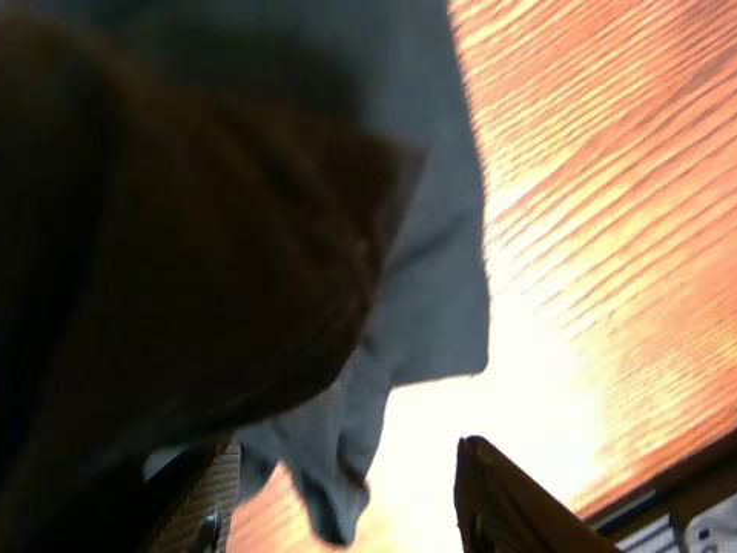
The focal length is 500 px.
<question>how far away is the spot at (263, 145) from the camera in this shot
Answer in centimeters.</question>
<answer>13.9 cm</answer>
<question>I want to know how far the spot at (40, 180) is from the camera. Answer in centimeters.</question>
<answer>12.8 cm</answer>
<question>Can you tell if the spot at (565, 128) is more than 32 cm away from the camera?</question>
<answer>no</answer>
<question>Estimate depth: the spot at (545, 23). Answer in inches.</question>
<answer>5.8 in</answer>
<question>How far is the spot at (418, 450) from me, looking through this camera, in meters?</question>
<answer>0.218 m</answer>
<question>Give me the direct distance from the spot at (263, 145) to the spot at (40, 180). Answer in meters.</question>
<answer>0.059 m</answer>
